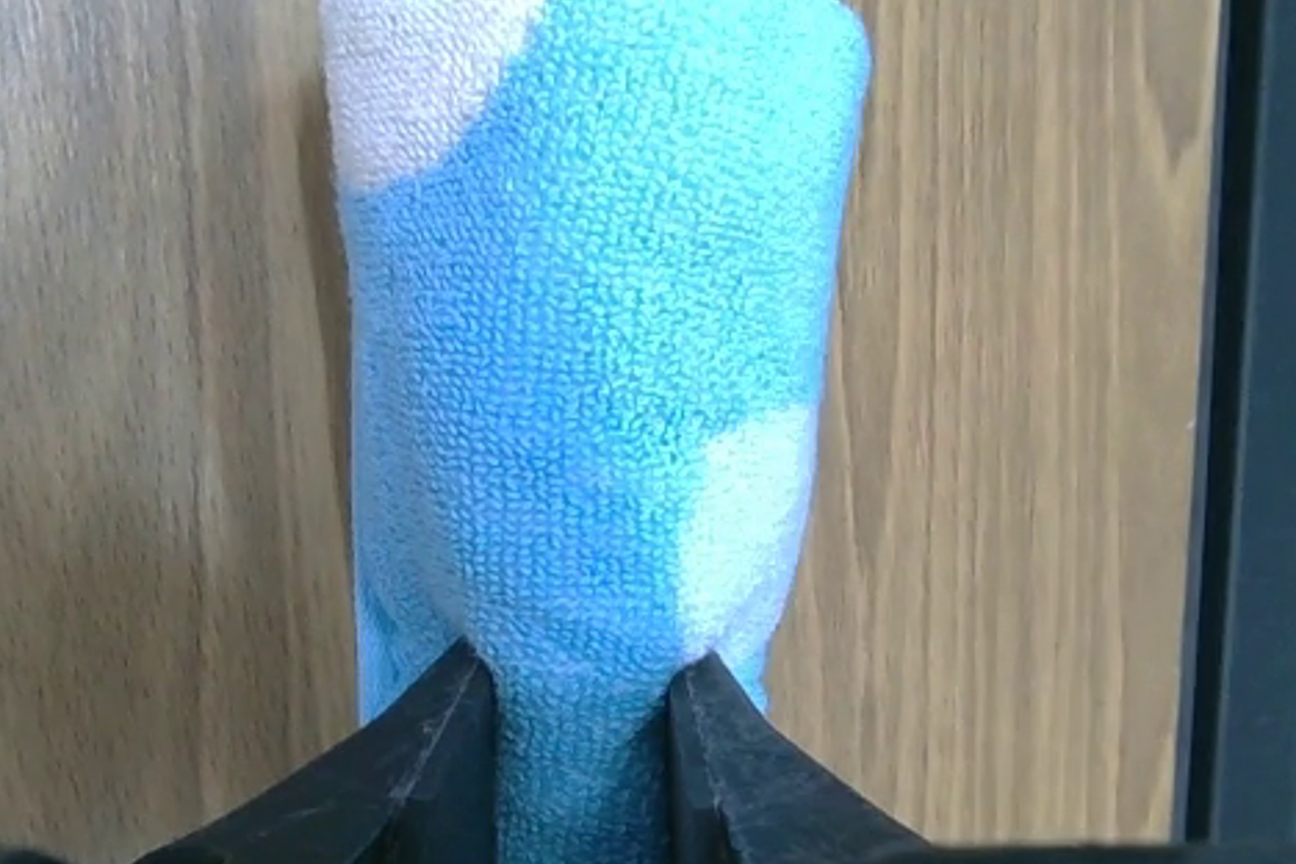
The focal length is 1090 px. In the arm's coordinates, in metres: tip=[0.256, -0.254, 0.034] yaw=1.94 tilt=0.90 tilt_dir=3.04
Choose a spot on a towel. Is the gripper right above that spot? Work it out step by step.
Towel: pixel (594, 98)
Where the gripper would land: (509, 621)
Error right in the picture ~ -0.016 m (measured parallel to the ground, though from here the point appears right of the landing spot)
Error up in the picture ~ 0.064 m
Picture right, in the arm's axes = (cos(yaw), sin(yaw)) = (cos(1.94), sin(1.94)) = (-0.361, 0.933)
Picture up, in the arm's axes = (-sin(yaw), cos(yaw)) = (-0.933, -0.361)
Move = error right * picture right + error up * picture up = -0.016 * (-0.361, 0.933) + 0.064 * (-0.933, -0.361) = (-0.054, -0.038) m
New position = tip + move = (0.256, -0.254) + (-0.054, -0.038) = (0.202, -0.292) m
Length of the move = sqrt((-0.054)**2 + (-0.038)**2) = 0.066 m
Lined up (within 0.02 m)? 0.066 >= 0.02, so no
